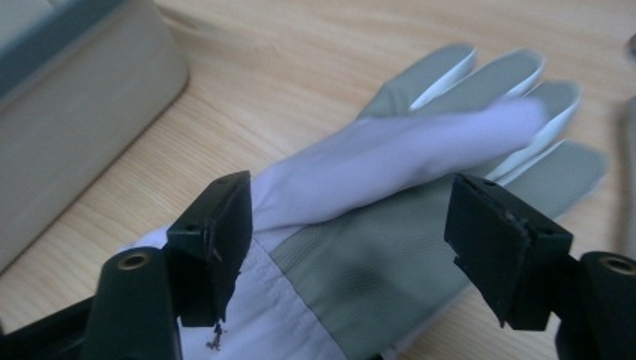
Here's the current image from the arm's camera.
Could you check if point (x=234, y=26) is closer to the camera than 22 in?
yes

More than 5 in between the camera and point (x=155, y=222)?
yes

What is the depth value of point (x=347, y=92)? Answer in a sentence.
Point (x=347, y=92) sits about 8.6 in away.

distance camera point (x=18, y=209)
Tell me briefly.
Close to 6.9 in.

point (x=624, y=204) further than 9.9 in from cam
no

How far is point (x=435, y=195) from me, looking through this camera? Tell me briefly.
Maybe 5.9 in.

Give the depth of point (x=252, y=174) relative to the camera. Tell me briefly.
7.8 in.

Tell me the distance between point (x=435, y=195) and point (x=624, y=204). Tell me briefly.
Around 3.9 in, point to point.

